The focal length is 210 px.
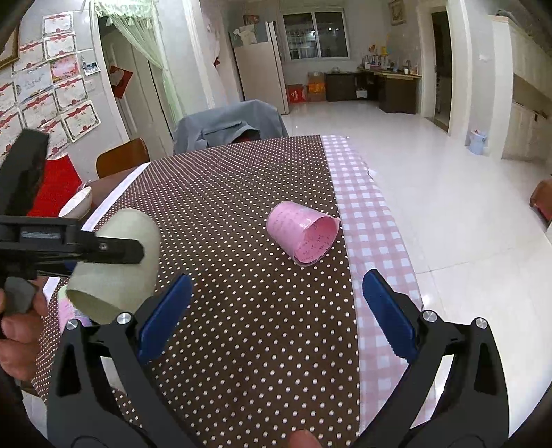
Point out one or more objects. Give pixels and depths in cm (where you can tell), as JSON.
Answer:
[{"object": "pink cup", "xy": [303, 232], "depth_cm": 23.4}, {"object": "white bowl", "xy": [76, 203]}]

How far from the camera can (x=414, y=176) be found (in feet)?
5.02

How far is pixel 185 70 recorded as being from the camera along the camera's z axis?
5.438 ft

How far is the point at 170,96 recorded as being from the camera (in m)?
1.76

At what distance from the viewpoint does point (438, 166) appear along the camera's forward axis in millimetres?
1595

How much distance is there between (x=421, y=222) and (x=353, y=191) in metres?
1.16

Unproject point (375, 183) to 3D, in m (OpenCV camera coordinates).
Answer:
(0.184, -0.073, 0.362)

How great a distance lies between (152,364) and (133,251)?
0.15 metres

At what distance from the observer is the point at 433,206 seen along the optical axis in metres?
1.25

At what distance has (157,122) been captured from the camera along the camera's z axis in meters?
1.93

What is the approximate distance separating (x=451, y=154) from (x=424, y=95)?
1535mm

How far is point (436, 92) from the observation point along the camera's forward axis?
93.44 inches

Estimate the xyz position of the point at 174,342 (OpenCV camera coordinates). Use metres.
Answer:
(-0.119, 0.142, 0.205)

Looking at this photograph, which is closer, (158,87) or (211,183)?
(211,183)

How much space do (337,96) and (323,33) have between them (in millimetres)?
1524

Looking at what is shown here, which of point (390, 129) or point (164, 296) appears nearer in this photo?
point (164, 296)

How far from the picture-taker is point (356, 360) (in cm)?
16.3
